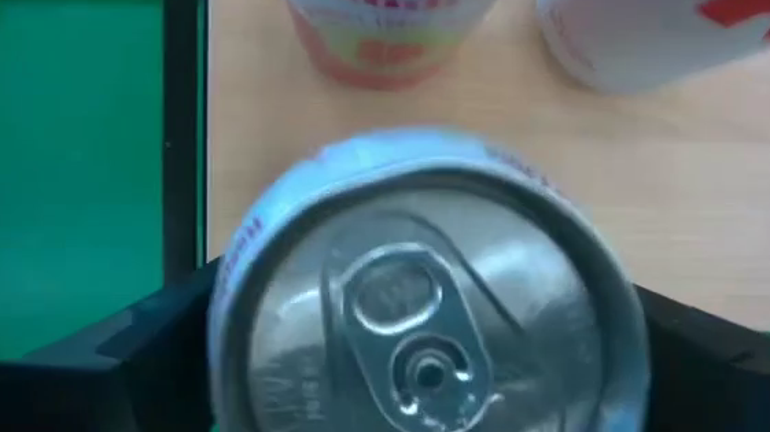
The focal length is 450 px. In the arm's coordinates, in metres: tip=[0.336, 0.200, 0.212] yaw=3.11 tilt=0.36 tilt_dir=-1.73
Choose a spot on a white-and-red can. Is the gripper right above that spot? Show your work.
White-and-red can: at (682, 8)
Going straight down, the gripper lands at: (396, 270)
Error right in the picture ≈ 0.070 m
Error up in the picture ≈ 0.063 m
Picture right, in the arm's axes = (cos(yaw), sin(yaw)) = (cos(3.11), sin(3.11)) = (-1.000, 0.032)
Picture up, in the arm's axes = (-sin(yaw), cos(yaw)) = (-0.032, -1.000)
Move = error right × picture right + error up × picture up = 0.070 × (-1.000, 0.032) + 0.063 × (-0.032, -1.000) = (-0.072, -0.061) m
Target = tip + move = (0.336, 0.200) + (-0.072, -0.061) = (0.264, 0.139) m
Length of the move = √((-0.072)² + (-0.061)²) = 0.094 m
Lined up (within 0.02 m)? 0.094 ≥ 0.02, so no
